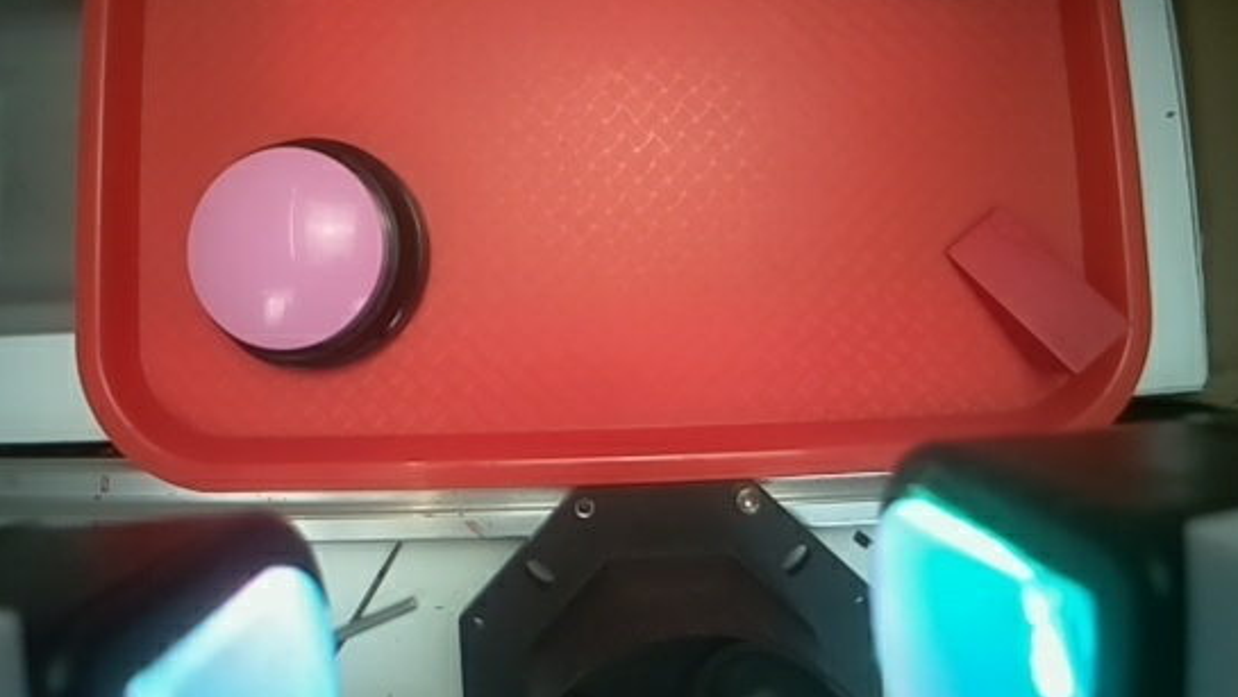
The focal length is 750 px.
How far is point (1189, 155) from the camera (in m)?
0.308
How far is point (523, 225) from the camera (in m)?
0.294
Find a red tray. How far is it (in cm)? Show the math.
Position in the image: (605, 96)
Edges: (84, 115), (1128, 99)
Apparent size = √((1128 - 84)² + (115 - 99)²) = 1044 px
Real size ≈ 41.4 cm
Distance = focal length × real size / apparent size = 750 × 41.4 / 1044 = 29.7 cm
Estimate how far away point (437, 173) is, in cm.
29.5
